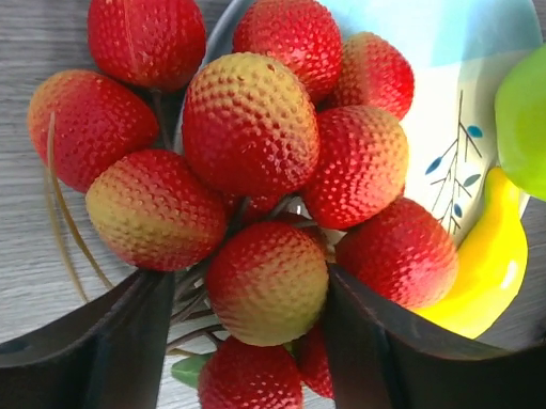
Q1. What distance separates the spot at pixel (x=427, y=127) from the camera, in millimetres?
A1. 206

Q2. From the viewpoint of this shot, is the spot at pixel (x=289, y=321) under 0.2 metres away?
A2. yes

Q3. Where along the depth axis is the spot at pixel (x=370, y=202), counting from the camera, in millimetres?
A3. 127

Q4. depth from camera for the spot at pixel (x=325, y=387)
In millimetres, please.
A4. 141

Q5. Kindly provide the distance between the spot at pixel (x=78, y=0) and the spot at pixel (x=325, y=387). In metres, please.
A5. 0.153

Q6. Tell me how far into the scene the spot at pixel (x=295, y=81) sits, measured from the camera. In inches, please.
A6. 4.3

